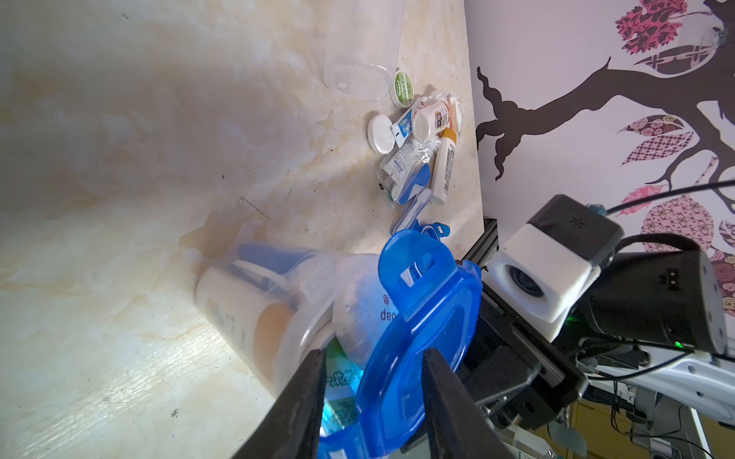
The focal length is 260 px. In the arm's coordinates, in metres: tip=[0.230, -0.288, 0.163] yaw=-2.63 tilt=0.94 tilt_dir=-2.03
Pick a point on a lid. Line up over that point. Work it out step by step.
Lid: pixel (381, 139)
Where the gripper would land: (355, 358)
Error right in the image ≈ 0.176 m
Error up in the image ≈ 0.146 m
Image right, in the arm's axes = (cos(yaw), sin(yaw)) = (cos(-2.63), sin(-2.63)) = (-0.872, -0.490)
Image up, in the arm's axes = (-sin(yaw), cos(yaw)) = (0.490, -0.872)
Move = error right × image right + error up × image up = 0.176 × (-0.872, -0.490) + 0.146 × (0.490, -0.872) = (-0.082, -0.214) m
Target = tip + move = (0.230, -0.288) + (-0.082, -0.214) = (0.148, -0.502) m
Length of the move = √((-0.082)² + (-0.214)²) = 0.229 m
Lined up before the move (within 0.02 m)? 0.229 ≥ 0.02, so no
